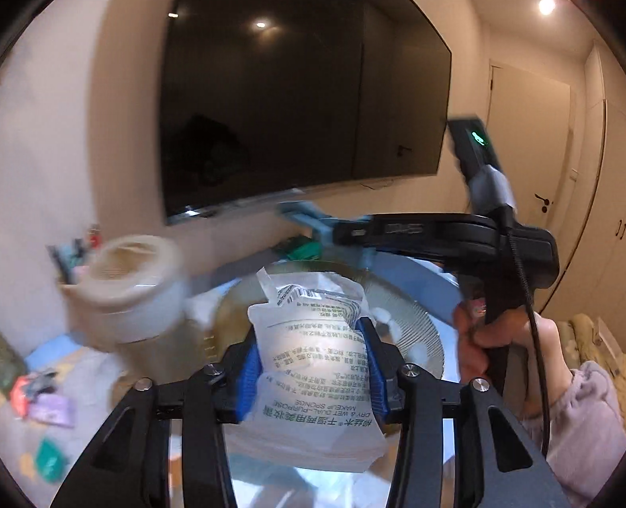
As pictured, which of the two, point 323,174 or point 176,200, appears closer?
point 176,200

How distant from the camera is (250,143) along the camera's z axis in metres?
0.243

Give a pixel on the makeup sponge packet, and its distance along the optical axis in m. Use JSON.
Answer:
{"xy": [312, 368], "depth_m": 0.089}

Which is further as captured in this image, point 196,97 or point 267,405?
point 196,97

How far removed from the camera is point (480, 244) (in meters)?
0.106

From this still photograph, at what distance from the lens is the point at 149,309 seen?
0.321ft

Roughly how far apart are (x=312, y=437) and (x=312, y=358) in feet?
0.115

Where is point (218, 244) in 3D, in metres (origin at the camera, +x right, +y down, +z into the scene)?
(-0.165, -0.018, 0.404)

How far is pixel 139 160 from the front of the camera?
0.811ft

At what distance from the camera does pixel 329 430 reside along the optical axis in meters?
0.080

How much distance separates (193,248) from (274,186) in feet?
0.602

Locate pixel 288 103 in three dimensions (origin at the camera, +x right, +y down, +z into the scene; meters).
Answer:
(-0.028, -0.180, 0.251)

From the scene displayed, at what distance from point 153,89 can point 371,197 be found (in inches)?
24.75

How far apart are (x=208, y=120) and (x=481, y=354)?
0.971 feet

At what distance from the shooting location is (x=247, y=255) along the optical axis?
46.1 centimetres

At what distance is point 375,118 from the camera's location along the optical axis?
39.3 centimetres

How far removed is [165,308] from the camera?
10.7 centimetres
